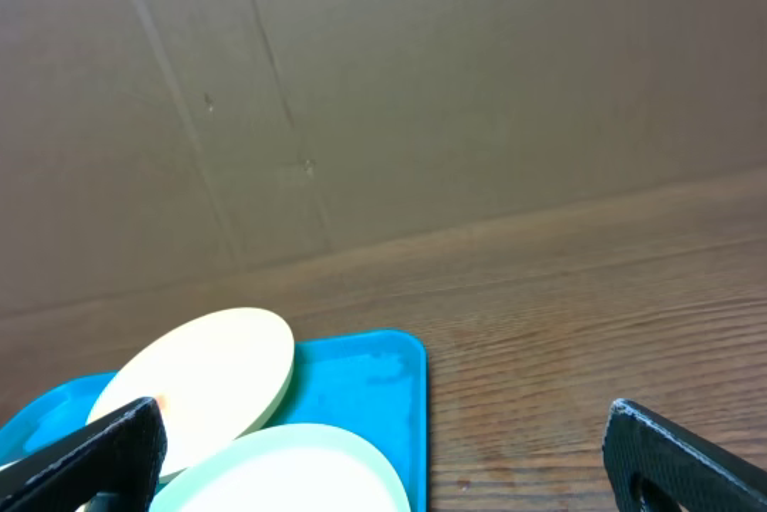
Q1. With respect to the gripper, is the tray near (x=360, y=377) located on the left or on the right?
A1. left

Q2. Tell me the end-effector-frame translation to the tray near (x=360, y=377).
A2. left: 2.0 cm, down: 18.6 cm and forward: 24.1 cm

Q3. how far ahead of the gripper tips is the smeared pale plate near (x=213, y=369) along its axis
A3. ~28.4 cm

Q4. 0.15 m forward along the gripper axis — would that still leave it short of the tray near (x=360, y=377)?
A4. yes

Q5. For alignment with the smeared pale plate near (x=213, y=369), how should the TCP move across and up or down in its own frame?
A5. left: 16.4 cm and down: 21.3 cm

